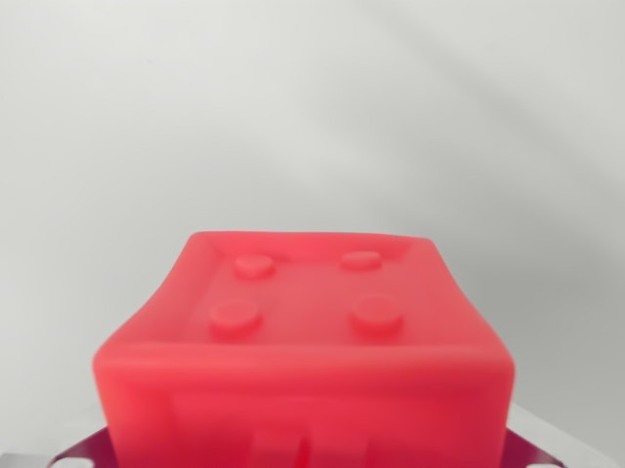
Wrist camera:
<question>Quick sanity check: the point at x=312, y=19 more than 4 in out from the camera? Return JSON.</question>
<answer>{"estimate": true}</answer>
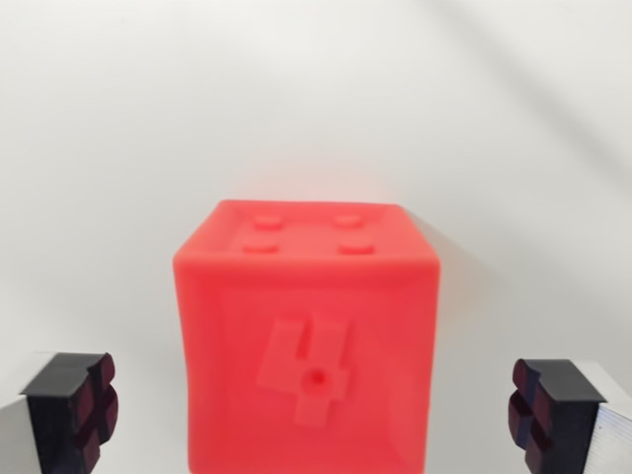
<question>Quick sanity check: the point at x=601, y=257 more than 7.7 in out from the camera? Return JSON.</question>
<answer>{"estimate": false}</answer>
